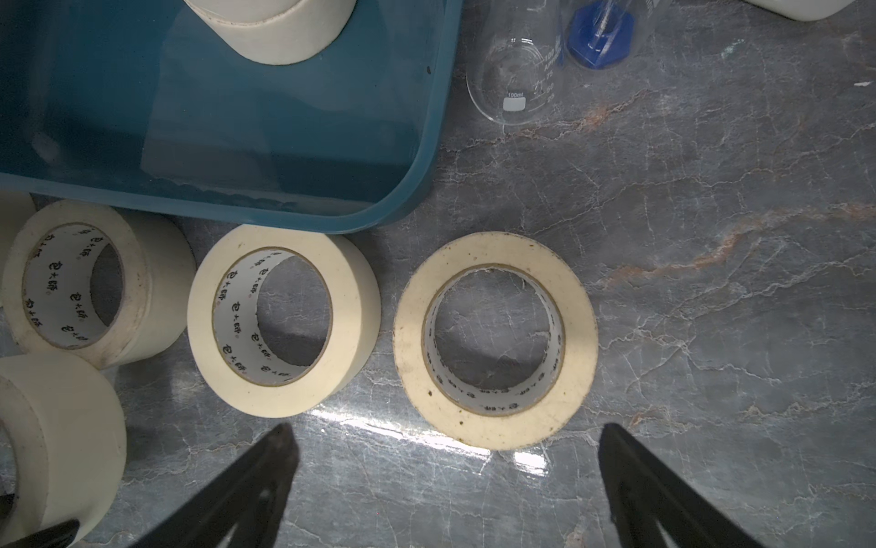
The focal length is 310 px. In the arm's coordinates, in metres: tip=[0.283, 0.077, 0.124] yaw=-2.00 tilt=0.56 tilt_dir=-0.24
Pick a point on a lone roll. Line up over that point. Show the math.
Lone roll: at (495, 339)
Going straight down, the gripper lands at: (465, 360)
Offset right in the image ≈ 0.020 m
Offset up in the image ≈ 0.014 m
Image right, in the arm's axes = (cos(yaw), sin(yaw)) = (cos(-2.00), sin(-2.00)) = (-0.416, -0.909)
Image up, in the arm's axes = (-sin(yaw), cos(yaw)) = (0.909, -0.416)
Move = offset right * image right + offset up * image up = 0.020 * (-0.416, -0.909) + 0.014 * (0.909, -0.416) = (0.004, -0.024) m
Target = tip + move = (0.283, 0.077) + (0.004, -0.024) = (0.287, 0.053) m
Distance to move = sqrt(0.004^2 + (-0.024)^2) = 0.024 m
Lined up to begin with (within 0.02 m)? 0.024 >= 0.02, so no
